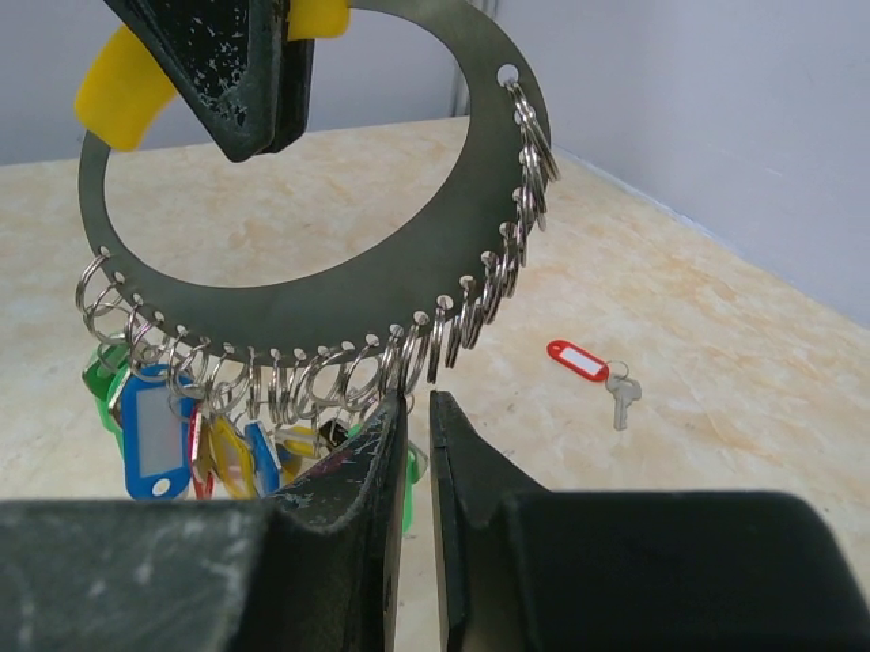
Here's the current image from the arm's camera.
The remaining forward travel before the fingers are even with the red-tagged key near 563,352 is 0.160 meters.
To be in line with the red-tagged key near 563,352, the fingertips should slide 0.099 meters right.
